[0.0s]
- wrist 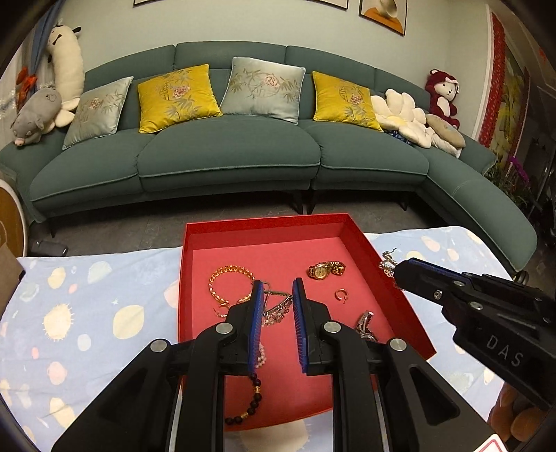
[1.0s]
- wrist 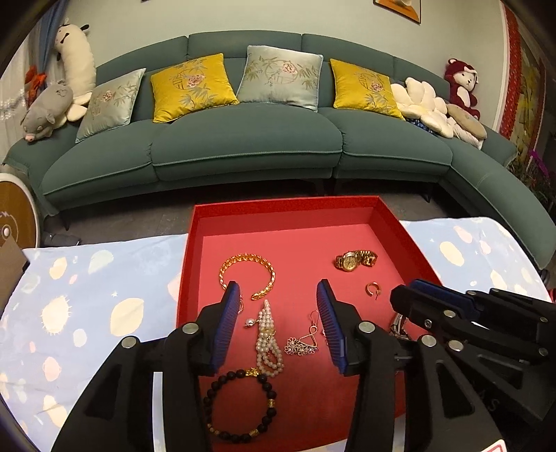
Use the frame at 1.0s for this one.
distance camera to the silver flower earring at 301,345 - 172 millimeters.
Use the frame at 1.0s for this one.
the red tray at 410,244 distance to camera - 211 millimeters.
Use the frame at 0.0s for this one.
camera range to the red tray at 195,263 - 273 millimeters.
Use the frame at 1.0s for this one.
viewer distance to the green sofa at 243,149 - 668 millimeters.
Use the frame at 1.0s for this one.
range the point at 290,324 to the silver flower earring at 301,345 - 23 millimeters.
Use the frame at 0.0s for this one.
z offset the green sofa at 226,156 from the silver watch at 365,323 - 475 millimeters.
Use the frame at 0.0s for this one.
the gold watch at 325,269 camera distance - 278 millimeters.
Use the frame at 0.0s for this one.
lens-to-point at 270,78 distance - 907 millimeters.
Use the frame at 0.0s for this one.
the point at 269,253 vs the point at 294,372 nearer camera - The point at 294,372.
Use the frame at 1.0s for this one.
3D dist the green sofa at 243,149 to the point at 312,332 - 628 millimeters.
